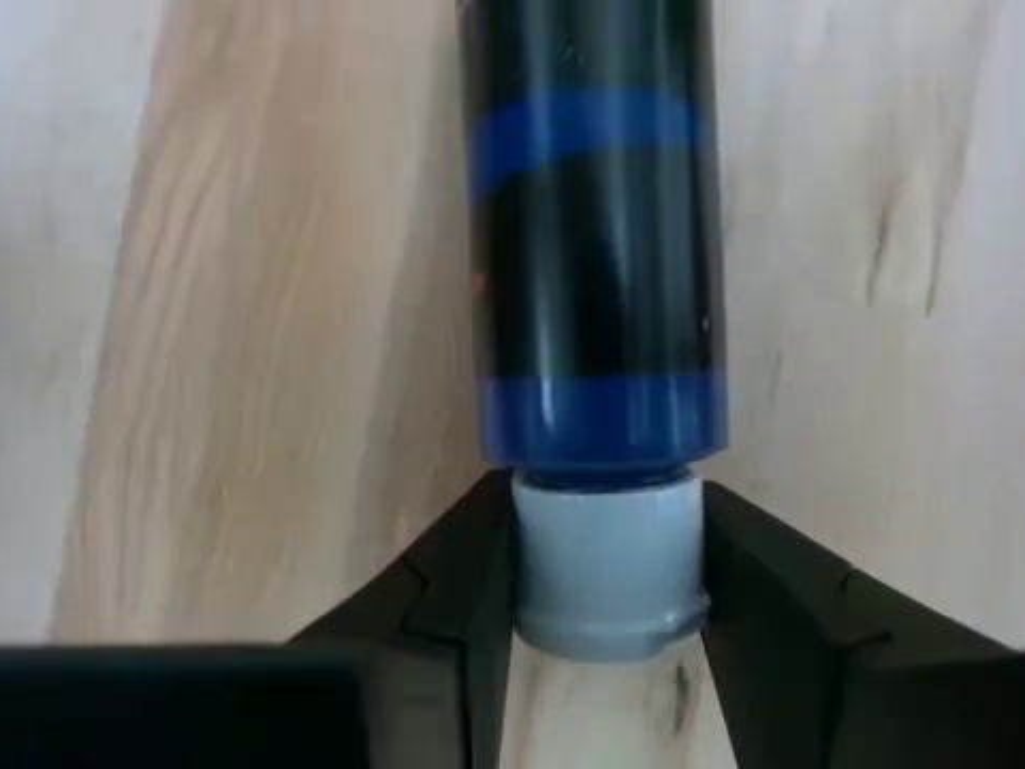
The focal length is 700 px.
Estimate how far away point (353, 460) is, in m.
0.11
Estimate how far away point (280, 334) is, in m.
0.11
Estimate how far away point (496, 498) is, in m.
0.10
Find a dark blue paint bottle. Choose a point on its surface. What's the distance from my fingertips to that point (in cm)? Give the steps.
Where the fingertips would meet: at (612, 509), depth ≈ 10.9 cm
Dark blue paint bottle: at (586, 67), depth ≈ 8.3 cm
Ahead = object depth - fingertip depth = 8.3 - 10.9 = -2.6 cm
Right of the fingertips ≈ -0.6 cm
Down from the fingertips ≈ -5.7 cm
Straight-line distance = √(ahead² + right² + down²) = √((-2.6)² + (-0.6)² + (-5.7)²) = 6.3 cm
